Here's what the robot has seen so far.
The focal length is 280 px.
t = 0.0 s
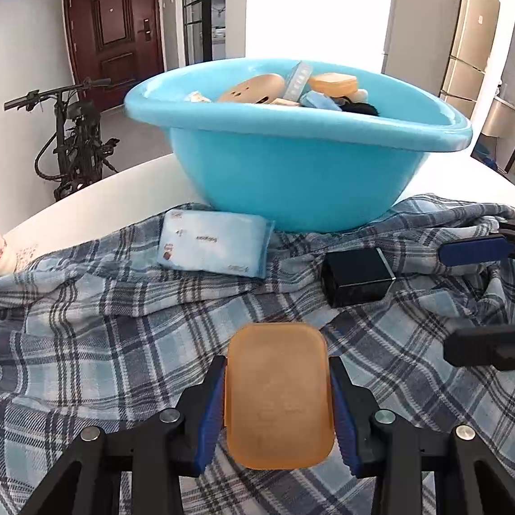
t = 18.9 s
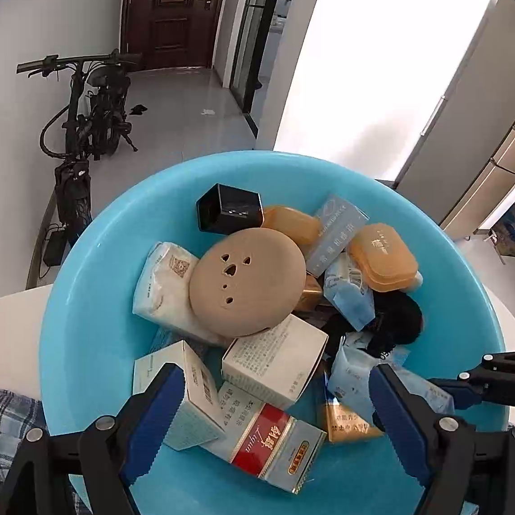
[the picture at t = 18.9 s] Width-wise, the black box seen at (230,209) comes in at 2.0 inches.
